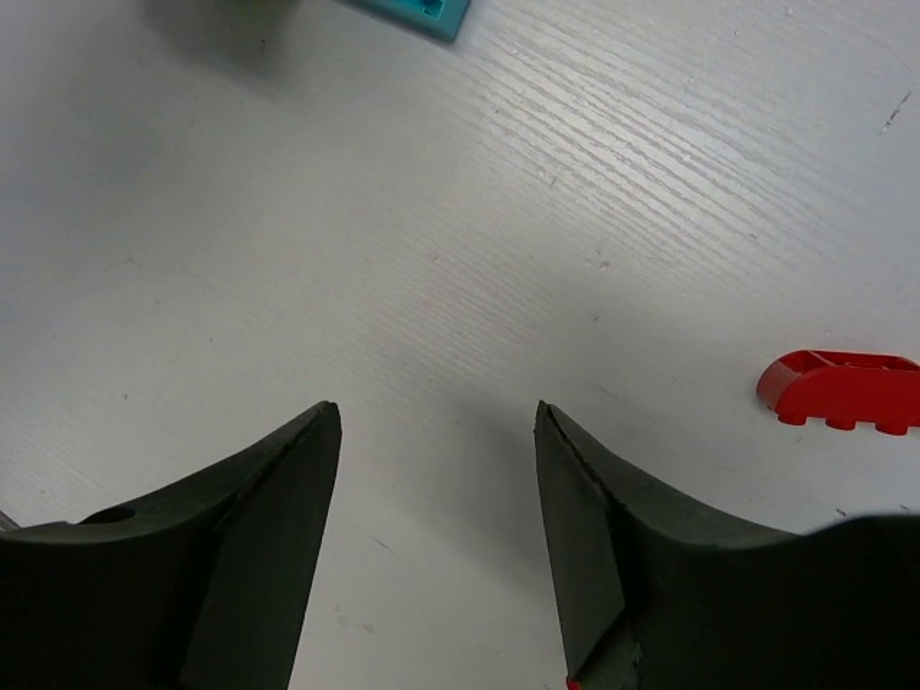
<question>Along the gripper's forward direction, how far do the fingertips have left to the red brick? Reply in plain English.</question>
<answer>Estimated 1.3in.</answer>
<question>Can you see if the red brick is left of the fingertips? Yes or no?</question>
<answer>No.</answer>
